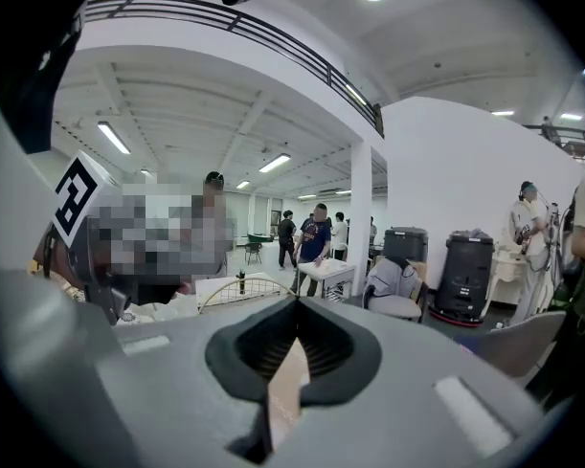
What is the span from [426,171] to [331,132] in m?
1.763

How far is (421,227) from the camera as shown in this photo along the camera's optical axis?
188.5 centimetres

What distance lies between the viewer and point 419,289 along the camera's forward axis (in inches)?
37.99

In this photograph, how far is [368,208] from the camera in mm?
1921

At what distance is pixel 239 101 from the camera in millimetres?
1408

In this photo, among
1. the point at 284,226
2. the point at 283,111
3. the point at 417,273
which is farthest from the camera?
the point at 284,226

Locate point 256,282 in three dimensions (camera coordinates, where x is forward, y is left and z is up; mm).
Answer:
(1296, 338, -456)

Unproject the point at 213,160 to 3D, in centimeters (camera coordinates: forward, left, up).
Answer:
(321.5, 207.8, 188.8)

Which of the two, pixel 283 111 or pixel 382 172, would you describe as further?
pixel 382 172

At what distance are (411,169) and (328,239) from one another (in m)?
1.962

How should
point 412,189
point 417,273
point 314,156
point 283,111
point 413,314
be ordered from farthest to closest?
1. point 314,156
2. point 412,189
3. point 283,111
4. point 417,273
5. point 413,314

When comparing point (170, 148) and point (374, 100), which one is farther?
point (374, 100)

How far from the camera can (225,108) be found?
1504mm

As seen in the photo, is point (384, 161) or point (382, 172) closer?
point (384, 161)

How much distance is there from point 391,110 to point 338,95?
1.801 metres

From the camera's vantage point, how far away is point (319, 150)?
274.1 cm

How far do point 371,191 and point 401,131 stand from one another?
5.345ft

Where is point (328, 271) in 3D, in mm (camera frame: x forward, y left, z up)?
(1649, -426, -443)

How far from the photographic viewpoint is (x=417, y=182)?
1.895 metres

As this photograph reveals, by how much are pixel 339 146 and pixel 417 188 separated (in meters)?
1.655

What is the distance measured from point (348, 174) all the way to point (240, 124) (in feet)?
10.385

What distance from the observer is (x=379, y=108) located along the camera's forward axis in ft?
7.655

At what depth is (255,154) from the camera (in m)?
3.016
